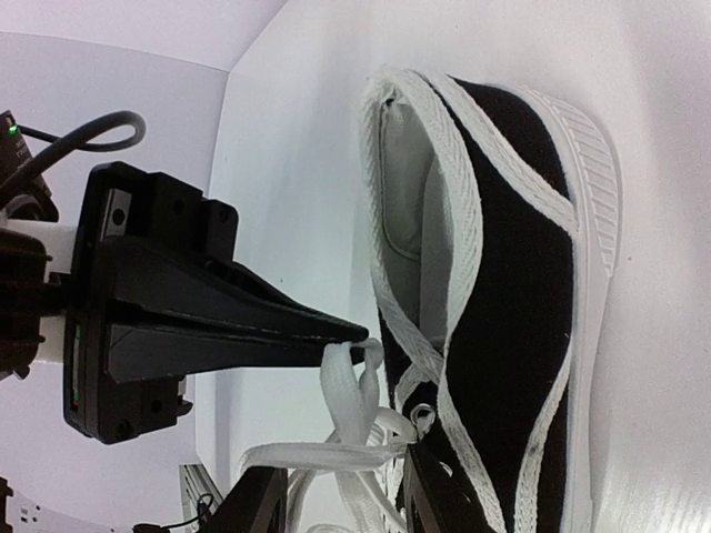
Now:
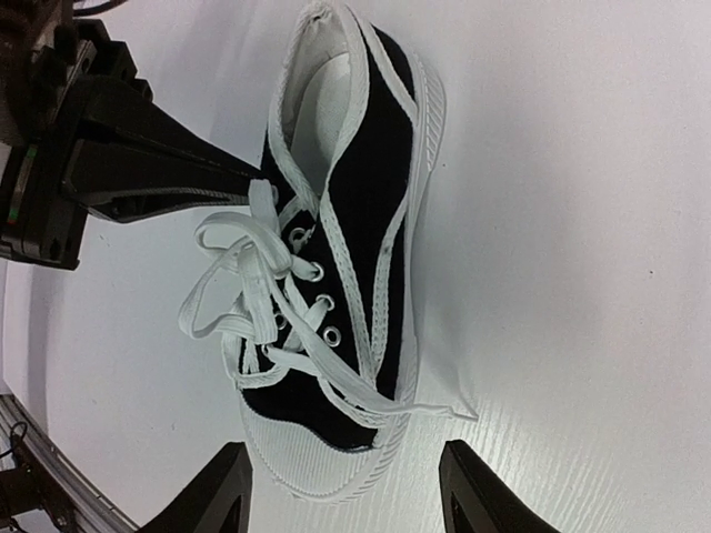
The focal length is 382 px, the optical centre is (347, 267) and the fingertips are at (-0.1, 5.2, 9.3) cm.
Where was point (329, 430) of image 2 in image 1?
out of view
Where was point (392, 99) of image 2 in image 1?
[526, 207]
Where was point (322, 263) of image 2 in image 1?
[448, 464]
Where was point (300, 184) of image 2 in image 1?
[416, 347]
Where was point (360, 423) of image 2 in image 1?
out of view
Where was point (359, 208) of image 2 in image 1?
[491, 398]
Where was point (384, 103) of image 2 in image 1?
[514, 220]
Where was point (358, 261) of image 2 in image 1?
[493, 464]
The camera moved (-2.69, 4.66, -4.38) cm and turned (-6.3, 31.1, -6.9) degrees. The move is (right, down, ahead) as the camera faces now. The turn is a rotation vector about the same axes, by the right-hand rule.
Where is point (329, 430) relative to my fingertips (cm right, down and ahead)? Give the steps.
Match in image 1: out of view, so can't triangulate
Depth ≈ 16.5 cm
Right of the camera ≈ -0.8 cm
Down from the camera ≈ 7.5 cm
Offset = (right, down, depth) - fingertips = (-0.8, 7.5, 16.5) - (-0.1, 5.2, 9.3) = (-0.7, 2.3, 7.2) cm
Between the fingers? no
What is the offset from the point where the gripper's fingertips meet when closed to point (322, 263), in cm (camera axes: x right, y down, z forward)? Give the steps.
Match in image 1: (448, 464)
Lens distortion: too large to triangulate
Depth ≈ 14.5 cm
Right of the camera = (x - centre x) · depth / focal length = (322 - 347) · 14.5 / 382 = -0.9 cm
Down from the camera = (y - centre y) · depth / focal length = (263 - 267) · 14.5 / 382 = -0.2 cm
Offset = (right, down, depth) - fingertips = (-0.9, -0.2, 14.5) - (-0.1, 5.2, 9.3) = (-0.8, -5.4, 5.2) cm
Between the fingers? no
